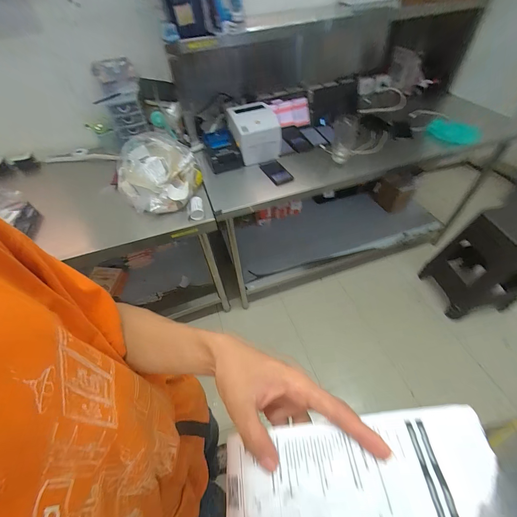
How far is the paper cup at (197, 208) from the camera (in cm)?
94.8
